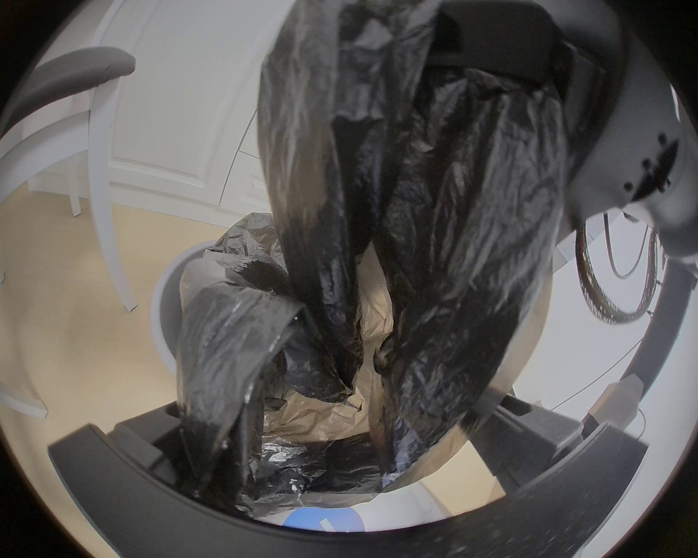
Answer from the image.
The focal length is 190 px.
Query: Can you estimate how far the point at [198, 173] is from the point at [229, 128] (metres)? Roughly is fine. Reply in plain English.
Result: The distance from the point at [229, 128] to the point at [198, 173] is 0.14 m.
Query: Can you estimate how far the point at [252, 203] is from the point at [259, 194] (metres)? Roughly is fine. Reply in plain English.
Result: The distance from the point at [259, 194] to the point at [252, 203] is 0.04 m.
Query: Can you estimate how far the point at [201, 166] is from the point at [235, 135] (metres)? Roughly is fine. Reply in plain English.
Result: The distance from the point at [235, 135] to the point at [201, 166] is 0.12 m.
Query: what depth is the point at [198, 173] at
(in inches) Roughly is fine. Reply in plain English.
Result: The point at [198, 173] appears at a camera distance of 14 in.
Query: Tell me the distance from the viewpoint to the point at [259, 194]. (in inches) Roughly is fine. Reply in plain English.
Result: The camera is separated from the point at [259, 194] by 19 in.
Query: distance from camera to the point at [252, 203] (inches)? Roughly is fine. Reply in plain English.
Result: Along the camera's viewing axis, the point at [252, 203] is 20 in out.
